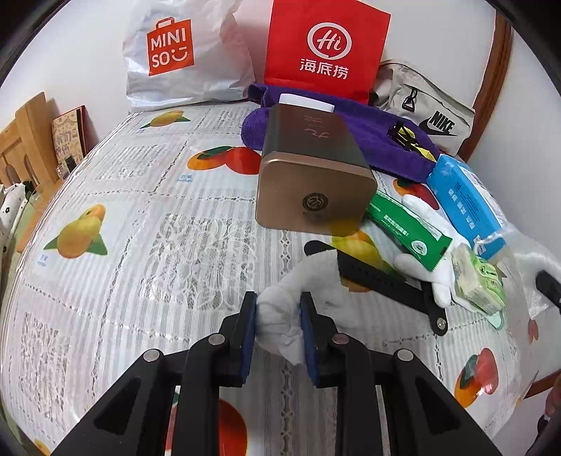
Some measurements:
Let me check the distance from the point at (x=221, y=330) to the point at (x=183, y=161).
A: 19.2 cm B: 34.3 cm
A
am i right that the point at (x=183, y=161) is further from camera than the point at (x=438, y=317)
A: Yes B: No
A
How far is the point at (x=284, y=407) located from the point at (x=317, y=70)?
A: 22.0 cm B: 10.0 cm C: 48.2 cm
C
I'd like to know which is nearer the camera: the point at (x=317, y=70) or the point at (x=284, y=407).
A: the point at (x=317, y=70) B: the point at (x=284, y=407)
B
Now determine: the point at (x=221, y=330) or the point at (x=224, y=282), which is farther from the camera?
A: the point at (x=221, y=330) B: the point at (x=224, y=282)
B
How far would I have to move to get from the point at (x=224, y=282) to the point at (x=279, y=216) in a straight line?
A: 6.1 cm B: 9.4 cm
A
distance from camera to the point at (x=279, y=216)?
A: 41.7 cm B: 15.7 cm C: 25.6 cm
B
